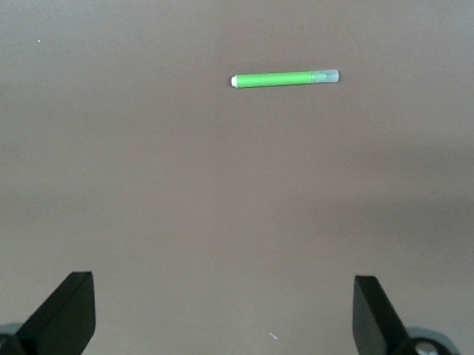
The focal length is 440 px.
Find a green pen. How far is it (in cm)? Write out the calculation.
Location: (314, 77)
Opposite edges: (231, 82), (338, 75)
Span in pixels = √((338 - 231)² + (82 - 75)²) = 107 px
Actual span ≈ 13.4 cm
Depth = focal length × actual span / span in pixels = 440 × 13.4 / 107 = 55.1 cm
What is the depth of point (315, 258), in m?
0.601
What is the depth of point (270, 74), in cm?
55.1
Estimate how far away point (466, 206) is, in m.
0.587
